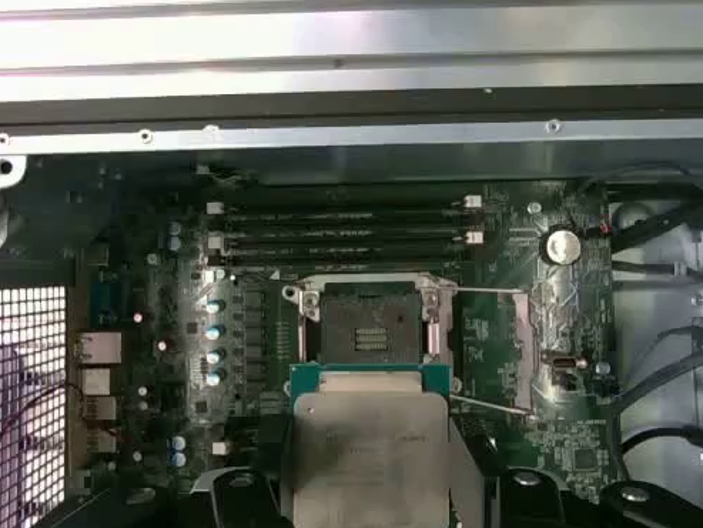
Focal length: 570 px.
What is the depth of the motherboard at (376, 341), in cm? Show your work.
True span ≈ 28.4 cm
Edge pixels: (120, 341), (615, 341)
Span in the image = 615 − 120 = 495 px
Depth = focal length × true span / span in the image = 570 × 28.4 / 495 = 32.7 cm
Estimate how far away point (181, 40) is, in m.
0.197
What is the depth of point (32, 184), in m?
0.221
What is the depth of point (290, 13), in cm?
19.8
